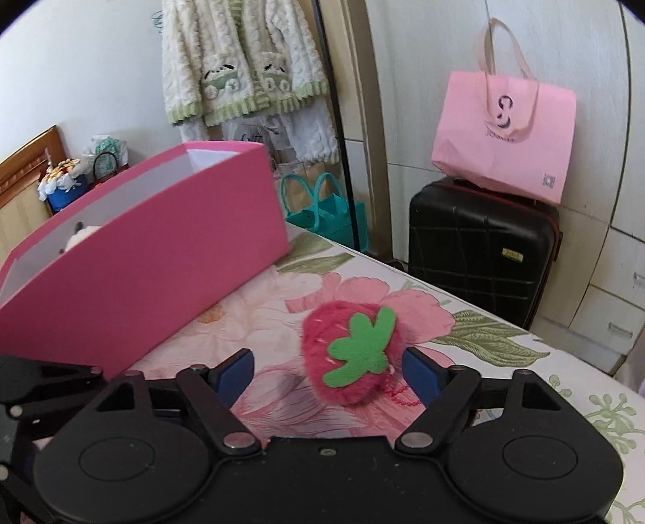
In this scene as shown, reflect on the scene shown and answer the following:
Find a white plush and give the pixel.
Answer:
[81, 238]

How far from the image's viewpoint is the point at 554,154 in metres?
0.411

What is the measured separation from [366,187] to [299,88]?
0.466 metres

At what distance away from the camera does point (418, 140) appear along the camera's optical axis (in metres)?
0.757

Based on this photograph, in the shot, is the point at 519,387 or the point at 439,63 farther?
the point at 439,63

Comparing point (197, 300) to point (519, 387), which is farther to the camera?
point (197, 300)

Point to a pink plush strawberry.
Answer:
(350, 355)

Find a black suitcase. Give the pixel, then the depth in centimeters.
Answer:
(479, 250), 57.4 centimeters

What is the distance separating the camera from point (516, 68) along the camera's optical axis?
44.0cm

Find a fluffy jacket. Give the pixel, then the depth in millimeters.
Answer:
[242,69], 727 millimeters

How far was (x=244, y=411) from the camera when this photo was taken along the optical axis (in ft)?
0.537

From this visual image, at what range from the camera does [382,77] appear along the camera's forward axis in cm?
69.8

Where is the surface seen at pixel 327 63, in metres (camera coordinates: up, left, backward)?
(0.513, 0.000, -0.553)

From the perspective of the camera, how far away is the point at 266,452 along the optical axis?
5.4 centimetres

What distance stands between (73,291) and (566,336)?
1102 mm

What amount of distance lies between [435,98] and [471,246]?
1.351 feet

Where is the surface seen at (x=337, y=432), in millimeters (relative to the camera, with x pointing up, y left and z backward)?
(-79, -5, -148)

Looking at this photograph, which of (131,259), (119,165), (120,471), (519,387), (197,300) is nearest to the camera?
(120,471)

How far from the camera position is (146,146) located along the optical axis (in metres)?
1.158

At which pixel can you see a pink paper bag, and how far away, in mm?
(503, 133), 481 mm

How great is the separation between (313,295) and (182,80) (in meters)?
0.858

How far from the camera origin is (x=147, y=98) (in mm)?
1029

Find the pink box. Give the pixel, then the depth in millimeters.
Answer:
[153,258], 187 millimeters
